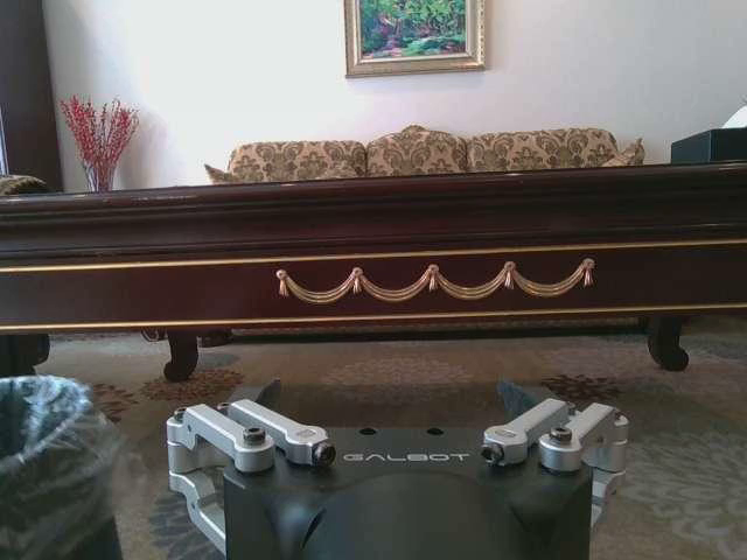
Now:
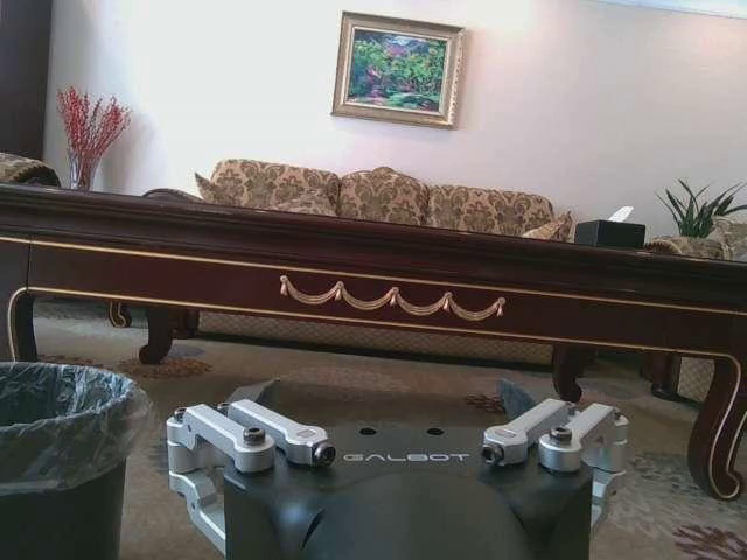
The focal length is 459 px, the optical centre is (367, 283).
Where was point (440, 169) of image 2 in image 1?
[476, 118]
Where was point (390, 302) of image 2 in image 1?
[429, 287]
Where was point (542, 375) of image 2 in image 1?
[629, 338]
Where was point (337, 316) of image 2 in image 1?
[361, 315]
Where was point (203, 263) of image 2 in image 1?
[176, 267]
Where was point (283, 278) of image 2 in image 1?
[279, 273]
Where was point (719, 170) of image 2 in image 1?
out of view
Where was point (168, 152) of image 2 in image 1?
[183, 148]
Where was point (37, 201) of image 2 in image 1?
out of view
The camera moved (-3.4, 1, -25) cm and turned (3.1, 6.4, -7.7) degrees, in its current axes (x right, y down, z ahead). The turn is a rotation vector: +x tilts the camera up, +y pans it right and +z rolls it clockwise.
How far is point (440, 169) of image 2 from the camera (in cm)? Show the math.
Same point in image 1: (476, 118)
Lens distortion: small
Corrected for the turn = (476, 118) rotated by (-3.1, -6.4, 7.7) degrees = (440, 161)
Disparity in y = 161 - 169 = -8 px, too small to triangulate
Estimated depth: about 297.7 cm
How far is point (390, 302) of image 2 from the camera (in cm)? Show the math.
Same point in image 1: (429, 287)
Lens distortion: small
Corrected for the turn = (429, 287) rotated by (-3.1, -6.4, 7.7) degrees = (375, 316)
Disparity in x = 375 - 390 = -15 px
Pixels from centre = 375 - 367 = 8 px
Depth = (focal length * move right - pixels from centre * move ahead) / disparity = (459 * (-3.4) - 8 * (-25)) / (-15) = (-1560.6 - (-200)) / (-15) = -1360.6 / (-15) = 90.7 cm
